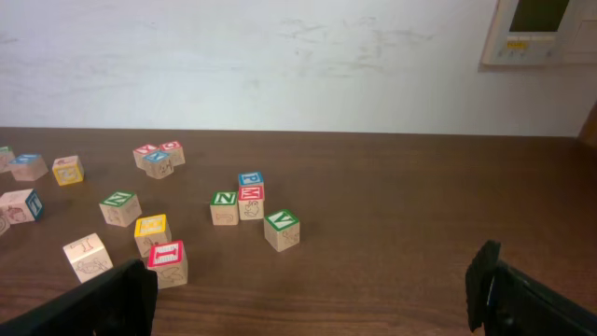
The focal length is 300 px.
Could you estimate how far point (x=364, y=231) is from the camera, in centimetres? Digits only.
36.5
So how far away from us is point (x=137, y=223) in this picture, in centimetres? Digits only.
32.6
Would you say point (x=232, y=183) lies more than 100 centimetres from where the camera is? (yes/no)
no
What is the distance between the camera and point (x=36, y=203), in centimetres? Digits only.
38.1
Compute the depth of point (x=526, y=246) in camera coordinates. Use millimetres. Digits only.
344
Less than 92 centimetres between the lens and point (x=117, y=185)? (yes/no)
yes
